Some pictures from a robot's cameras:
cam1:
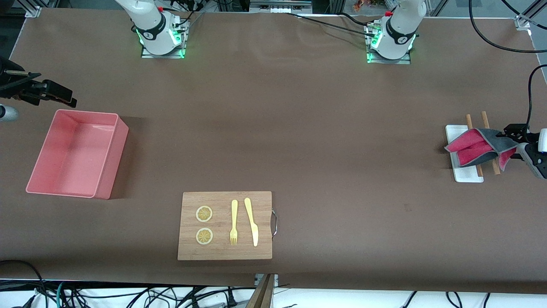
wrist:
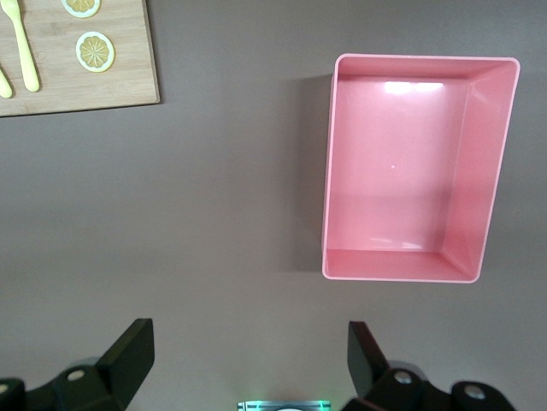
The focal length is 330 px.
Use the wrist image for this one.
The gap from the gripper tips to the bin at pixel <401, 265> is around 44.8 centimetres.
